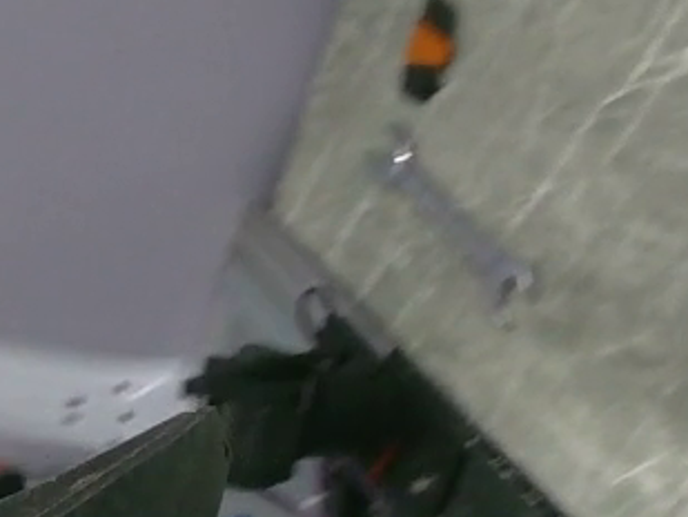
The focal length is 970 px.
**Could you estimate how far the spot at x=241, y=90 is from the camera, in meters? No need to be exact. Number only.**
0.87

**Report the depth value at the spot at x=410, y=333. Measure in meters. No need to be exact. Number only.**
0.70

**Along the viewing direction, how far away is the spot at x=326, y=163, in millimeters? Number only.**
832

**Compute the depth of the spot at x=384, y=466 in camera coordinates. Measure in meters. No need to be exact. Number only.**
0.69

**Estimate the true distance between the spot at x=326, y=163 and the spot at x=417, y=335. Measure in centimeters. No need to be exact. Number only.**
21

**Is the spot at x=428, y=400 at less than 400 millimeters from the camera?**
no

